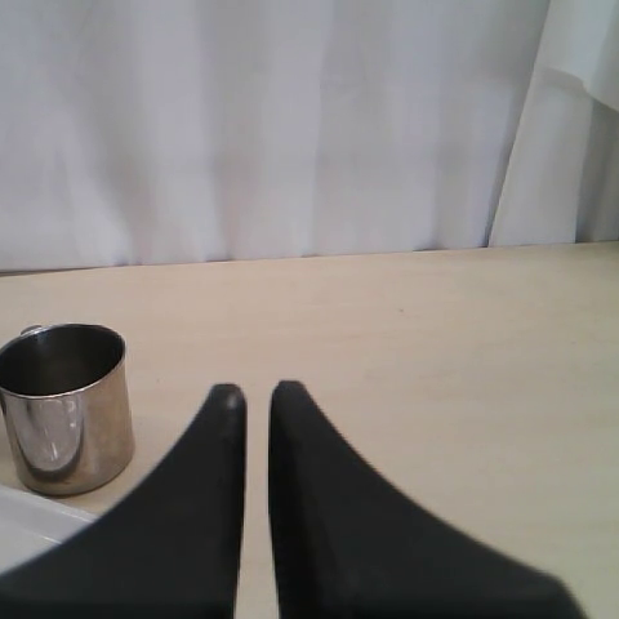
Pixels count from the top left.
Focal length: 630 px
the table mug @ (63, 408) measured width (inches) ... 3.0
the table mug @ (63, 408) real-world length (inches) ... 4.4
